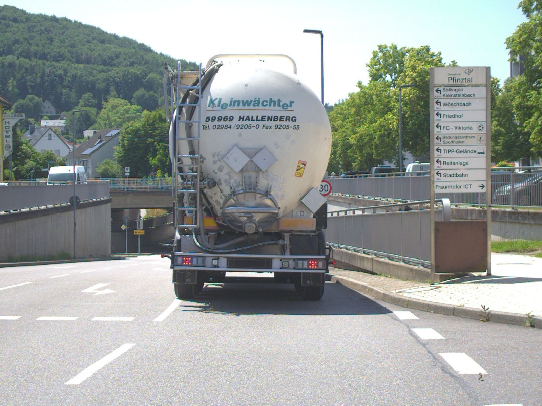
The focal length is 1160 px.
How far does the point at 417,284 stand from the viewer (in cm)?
2212

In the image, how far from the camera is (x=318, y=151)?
17.3 m

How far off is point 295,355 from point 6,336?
12.3 ft

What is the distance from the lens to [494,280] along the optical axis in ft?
64.1

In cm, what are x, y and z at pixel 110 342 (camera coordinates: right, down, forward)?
(-175, 151, 1262)

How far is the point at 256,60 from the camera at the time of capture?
1812cm

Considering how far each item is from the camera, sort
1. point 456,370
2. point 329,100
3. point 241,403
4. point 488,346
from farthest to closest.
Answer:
1. point 329,100
2. point 488,346
3. point 456,370
4. point 241,403

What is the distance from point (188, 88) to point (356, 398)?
31.1 ft

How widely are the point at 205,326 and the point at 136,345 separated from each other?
2505mm

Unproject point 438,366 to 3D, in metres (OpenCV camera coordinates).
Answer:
(1.49, 1.44, 10.32)

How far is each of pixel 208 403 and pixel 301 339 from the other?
468 cm

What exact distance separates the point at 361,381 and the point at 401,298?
9845 mm

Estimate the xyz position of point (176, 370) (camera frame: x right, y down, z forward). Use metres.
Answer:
(-0.82, 1.45, 10.06)

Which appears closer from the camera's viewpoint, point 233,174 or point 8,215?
point 233,174

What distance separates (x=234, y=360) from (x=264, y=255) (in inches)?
260

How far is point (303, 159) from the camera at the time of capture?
1713 cm

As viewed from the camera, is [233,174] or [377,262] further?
[377,262]

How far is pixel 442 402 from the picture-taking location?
8.56 metres

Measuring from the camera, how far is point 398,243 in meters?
27.6

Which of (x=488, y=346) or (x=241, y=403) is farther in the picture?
(x=488, y=346)

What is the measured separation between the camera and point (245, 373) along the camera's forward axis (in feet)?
32.3

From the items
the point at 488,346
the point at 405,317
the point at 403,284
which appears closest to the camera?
the point at 488,346

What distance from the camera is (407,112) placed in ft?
181
